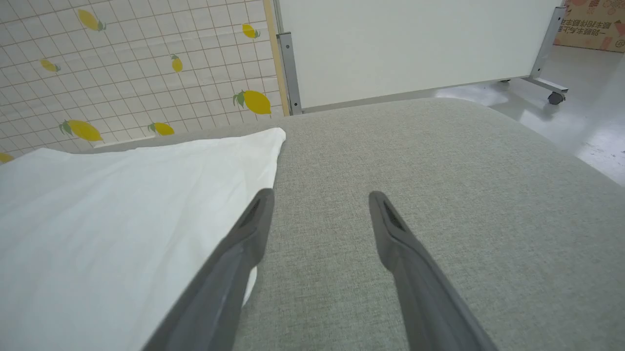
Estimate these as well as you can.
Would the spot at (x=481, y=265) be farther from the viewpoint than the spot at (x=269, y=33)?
No
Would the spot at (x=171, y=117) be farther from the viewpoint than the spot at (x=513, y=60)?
No
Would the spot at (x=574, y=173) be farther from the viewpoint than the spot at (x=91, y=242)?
Yes
